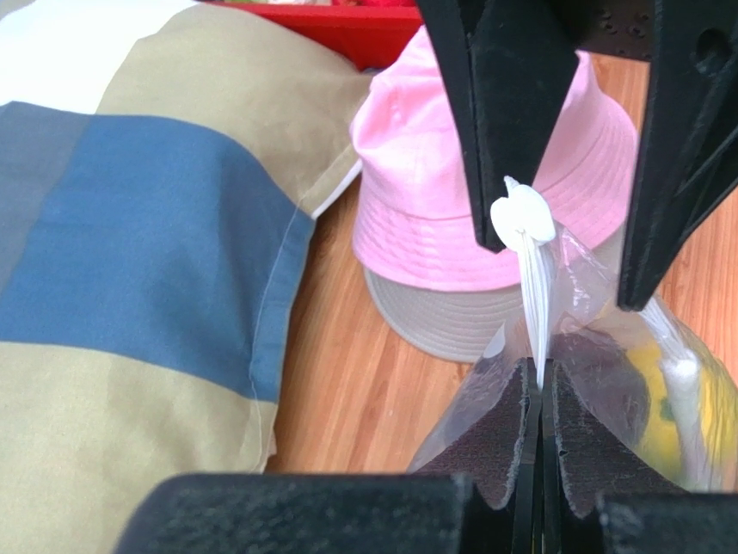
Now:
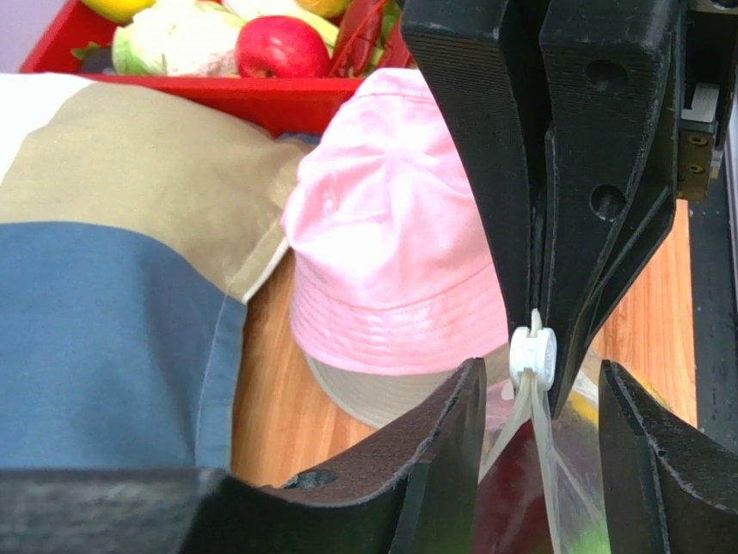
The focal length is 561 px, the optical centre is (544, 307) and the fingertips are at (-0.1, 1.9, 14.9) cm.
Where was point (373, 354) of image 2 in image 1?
[425, 267]
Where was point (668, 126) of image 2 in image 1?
out of view
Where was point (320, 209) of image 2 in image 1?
[387, 120]
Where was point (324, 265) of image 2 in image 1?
[385, 171]
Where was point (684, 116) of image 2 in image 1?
out of view
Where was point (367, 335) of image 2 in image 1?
[420, 246]
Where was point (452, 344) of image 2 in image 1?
[502, 262]
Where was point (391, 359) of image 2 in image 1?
[442, 273]
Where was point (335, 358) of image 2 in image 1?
[388, 270]
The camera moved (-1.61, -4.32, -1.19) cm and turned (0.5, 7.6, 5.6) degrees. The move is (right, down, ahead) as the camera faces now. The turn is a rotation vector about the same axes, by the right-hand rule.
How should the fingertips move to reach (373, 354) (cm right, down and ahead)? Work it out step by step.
In image 1: (425, 267)
Lens distortion: small
Corrected for the turn = (425, 267) rotated by (-0.5, -7.6, -5.6) degrees = (341, 286)
Disparity in y = 286 - 354 = -68 px
Pixels from centre = 286 - 307 = -21 px
Depth = (focal length * move down - pixels from centre * move ahead) / disparity = (561 * (-4.32) - (-21) * (-1.19)) / (-68) = (-2423.52 - 24.99) / (-68) = -2448.51 / (-68) = 36.0 cm
Right of the camera = (x - centre x) * depth / focal length = (373 - 544) * 36.0 / 561 = -11.0 cm
Down from the camera = (y - centre y) * depth / focal length = (354 - 307) * 36.0 / 561 = 3.0 cm
Offset = (right, down, depth) - fingertips = (-11.0, 3.0, 36.0) - (-0.1, 1.9, 14.9) = (-10.9, 1.1, 21.1) cm
If I closed now, would that point be between the fingertips? no
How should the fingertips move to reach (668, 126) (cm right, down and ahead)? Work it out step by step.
In image 1: out of view, so can't triangulate
Depth by eye: about 13.1 cm
Right of the camera = (x - centre x) * depth / focal length = (668 - 544) * 13.1 / 561 = 2.9 cm
Down from the camera = (y - centre y) * depth / focal length = (126 - 307) * 13.1 / 561 = -4.2 cm
Offset = (right, down, depth) - fingertips = (2.9, -4.2, 13.1) - (-0.1, 1.9, 14.9) = (3.0, -6.1, -1.8) cm
If I closed now, would that point be between the fingertips? no
